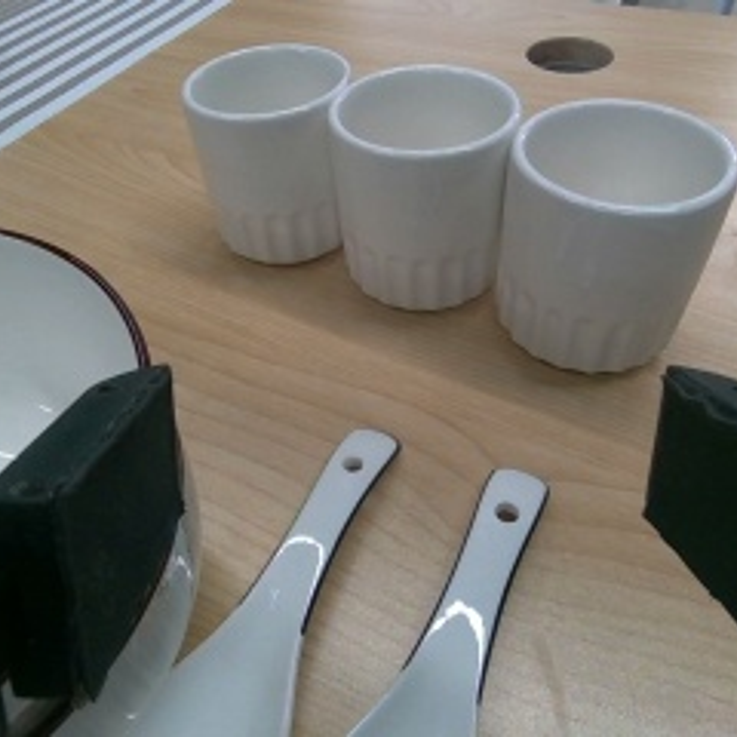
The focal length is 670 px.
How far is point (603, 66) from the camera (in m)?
0.379
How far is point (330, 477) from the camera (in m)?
0.193
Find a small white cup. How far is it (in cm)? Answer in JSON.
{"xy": [624, 170], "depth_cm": 22.1}
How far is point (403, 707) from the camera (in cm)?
15.0
